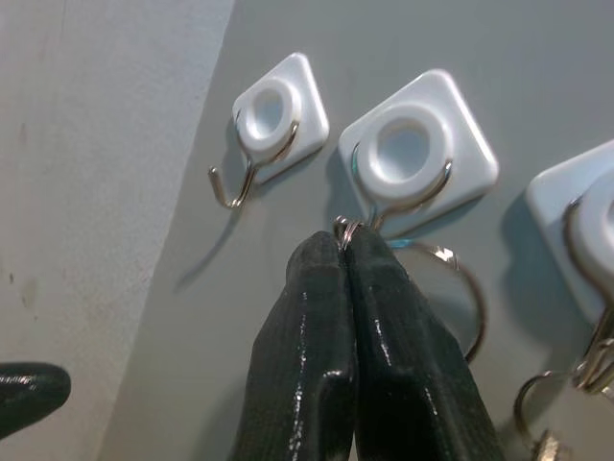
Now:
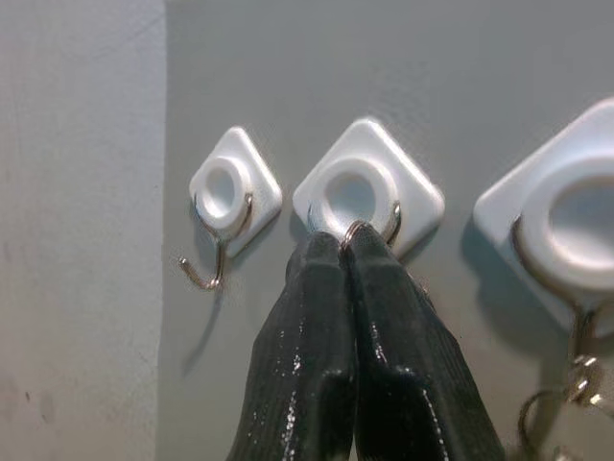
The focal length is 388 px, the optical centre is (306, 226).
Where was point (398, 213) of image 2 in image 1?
[448, 170]
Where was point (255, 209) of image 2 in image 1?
[297, 139]
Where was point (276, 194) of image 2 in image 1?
[324, 129]
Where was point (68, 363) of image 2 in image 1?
[61, 254]
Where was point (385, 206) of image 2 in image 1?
[437, 160]
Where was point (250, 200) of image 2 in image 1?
[295, 128]
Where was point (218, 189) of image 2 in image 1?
[264, 111]
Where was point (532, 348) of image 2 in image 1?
[546, 334]
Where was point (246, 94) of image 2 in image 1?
[318, 22]
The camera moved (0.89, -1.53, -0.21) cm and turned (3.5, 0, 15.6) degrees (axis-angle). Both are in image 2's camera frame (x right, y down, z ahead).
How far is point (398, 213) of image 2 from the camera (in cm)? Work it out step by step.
Match in image 1: (448, 170)
Lens distortion: small
With the camera's turn undone = (448, 170) rotated by (-3.5, 0, -15.6) degrees = (430, 158)
Disparity in y = 158 - 213 = -55 px
Pixels from centre = 158 - 226 = -68 px
Depth = (focal length × move down - pixels from centre × move ahead) / disparity = (388 × (-1.53) - (-68) × (-0.21)) / (-55) = (-593.64 - 14.28) / (-55) = -607.92 / (-55) = 11.1 cm
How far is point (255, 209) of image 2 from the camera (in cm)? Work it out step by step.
Match in image 1: (297, 139)
Lens distortion: small
With the camera's turn undone = (297, 139) rotated by (-3.5, 0, -15.6) degrees = (277, 169)
Disparity in y = 169 - 209 = -40 px
Pixels from centre = 169 - 226 = -57 px
Depth = (focal length × move down - pixels from centre × move ahead) / disparity = (388 × (-1.53) - (-57) × (-0.21)) / (-40) = (-593.64 - 11.97) / (-40) = -605.61 / (-40) = 15.1 cm
